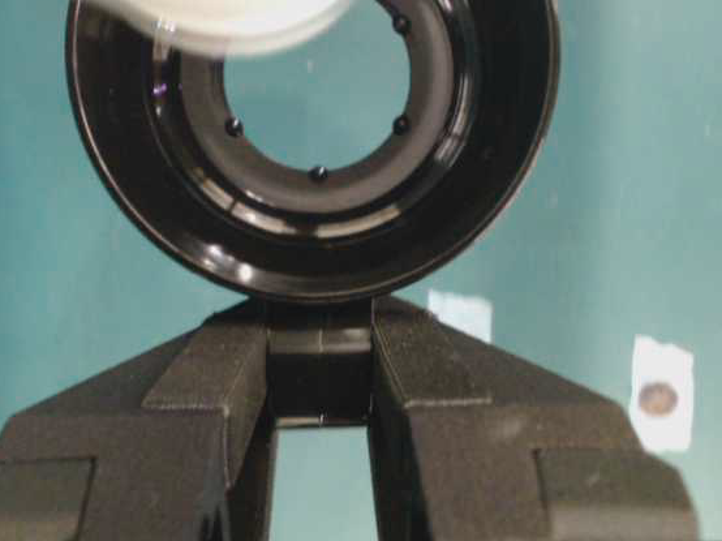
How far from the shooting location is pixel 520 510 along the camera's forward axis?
0.076m

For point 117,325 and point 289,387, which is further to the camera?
point 117,325

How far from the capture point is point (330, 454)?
0.799 feet

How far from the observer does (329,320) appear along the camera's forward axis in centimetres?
13.1

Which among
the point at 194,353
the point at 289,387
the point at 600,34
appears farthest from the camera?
the point at 600,34

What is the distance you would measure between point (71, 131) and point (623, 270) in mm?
162

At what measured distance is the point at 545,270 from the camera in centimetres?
23.8

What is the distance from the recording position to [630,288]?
9.40 inches

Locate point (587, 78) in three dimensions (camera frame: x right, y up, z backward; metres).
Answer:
(0.063, 0.053, -0.232)

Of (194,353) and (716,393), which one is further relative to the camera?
(716,393)

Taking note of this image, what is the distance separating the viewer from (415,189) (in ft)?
0.465

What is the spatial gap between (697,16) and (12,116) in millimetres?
194

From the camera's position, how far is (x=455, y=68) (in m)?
0.140

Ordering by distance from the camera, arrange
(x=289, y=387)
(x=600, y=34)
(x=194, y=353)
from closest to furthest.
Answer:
(x=194, y=353) < (x=289, y=387) < (x=600, y=34)

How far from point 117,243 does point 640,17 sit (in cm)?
16.0

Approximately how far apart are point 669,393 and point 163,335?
0.483 feet

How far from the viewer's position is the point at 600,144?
234 millimetres

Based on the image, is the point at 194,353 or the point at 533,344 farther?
the point at 533,344

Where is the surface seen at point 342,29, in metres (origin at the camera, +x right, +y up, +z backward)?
(-0.005, 0.067, -0.230)

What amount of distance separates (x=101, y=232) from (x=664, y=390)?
16.9 centimetres

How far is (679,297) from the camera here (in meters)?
0.239

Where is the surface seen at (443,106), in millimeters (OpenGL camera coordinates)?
(14, 28, -142)
